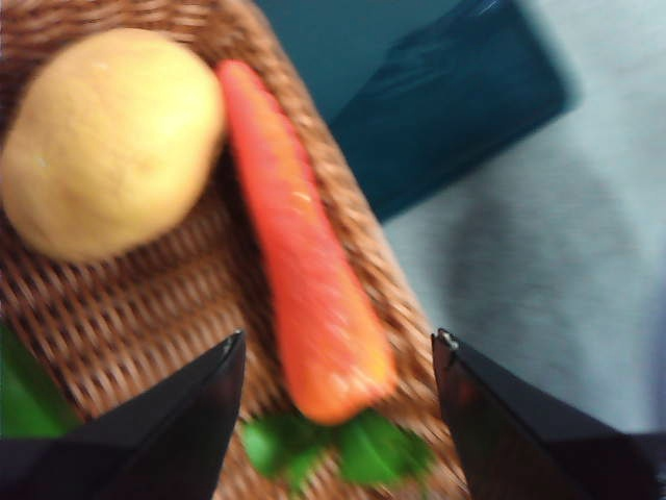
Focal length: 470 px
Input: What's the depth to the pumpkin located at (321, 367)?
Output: I don't see the pumpkin anywhere in the frame.
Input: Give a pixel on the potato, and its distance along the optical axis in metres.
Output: (109, 142), 0.161 m
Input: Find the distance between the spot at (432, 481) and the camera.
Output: 0.206 m
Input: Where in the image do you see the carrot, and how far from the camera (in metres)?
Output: (308, 282), 0.184 m
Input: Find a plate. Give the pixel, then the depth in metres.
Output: This image doesn't seem to have a plate in it.
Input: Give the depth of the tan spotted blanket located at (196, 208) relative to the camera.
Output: I can't spot any tan spotted blanket.
